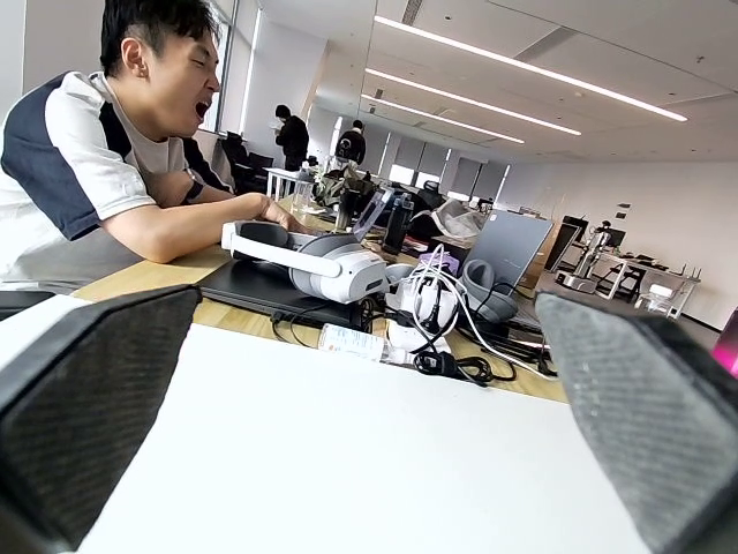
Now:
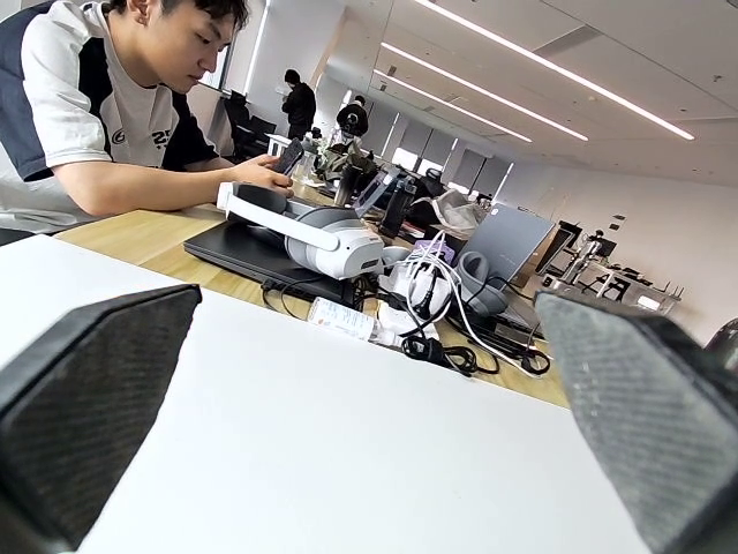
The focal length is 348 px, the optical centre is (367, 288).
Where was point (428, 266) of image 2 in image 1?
[432, 279]
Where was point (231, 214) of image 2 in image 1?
[235, 252]
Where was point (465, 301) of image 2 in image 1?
[474, 310]
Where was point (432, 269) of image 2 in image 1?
[436, 282]
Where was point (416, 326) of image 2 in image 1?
[426, 341]
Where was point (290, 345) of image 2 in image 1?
[302, 374]
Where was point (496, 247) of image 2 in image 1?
[499, 253]
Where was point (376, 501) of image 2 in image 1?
[400, 523]
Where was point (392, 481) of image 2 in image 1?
[415, 502]
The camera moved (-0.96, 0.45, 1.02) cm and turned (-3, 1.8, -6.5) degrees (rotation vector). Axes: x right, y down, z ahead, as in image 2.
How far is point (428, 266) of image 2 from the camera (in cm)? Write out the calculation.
Same point in image 1: (432, 279)
Lens distortion: small
Corrected for the turn = (432, 279) rotated by (3, -1.8, 6.5) degrees = (423, 268)
Disparity in x = 423 - 428 = -5 px, too small to triangulate
Depth by eye ~ 61.8 cm
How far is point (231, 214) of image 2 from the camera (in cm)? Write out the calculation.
Same point in image 1: (235, 252)
Lens distortion: small
Corrected for the turn = (235, 252) rotated by (3, -1.8, 6.5) degrees = (227, 217)
Disparity in x = 227 - 231 = -4 px, too small to triangulate
Depth by eye ~ 58.5 cm
